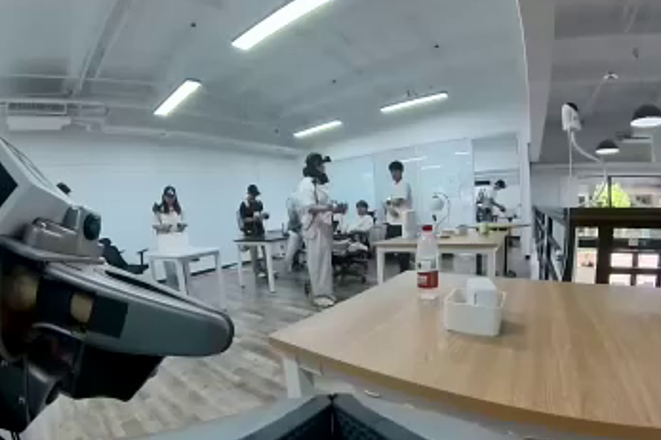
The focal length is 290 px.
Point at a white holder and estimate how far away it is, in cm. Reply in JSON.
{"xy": [461, 317], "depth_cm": 57.4}
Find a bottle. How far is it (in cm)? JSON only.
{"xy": [429, 250], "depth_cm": 80.6}
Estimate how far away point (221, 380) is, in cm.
173.0
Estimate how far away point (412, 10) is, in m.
2.808
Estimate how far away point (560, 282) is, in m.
0.849
